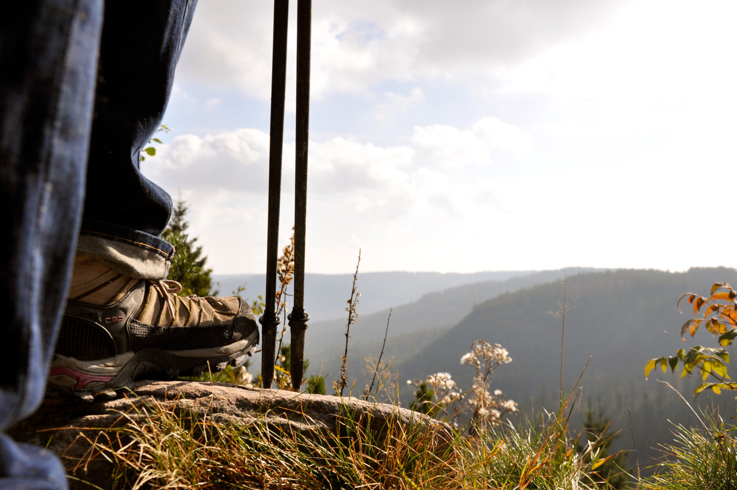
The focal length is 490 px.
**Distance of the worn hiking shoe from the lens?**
57.0 cm

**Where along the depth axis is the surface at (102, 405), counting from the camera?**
55.8 cm

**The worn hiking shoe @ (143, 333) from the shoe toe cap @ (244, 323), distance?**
13.2 cm

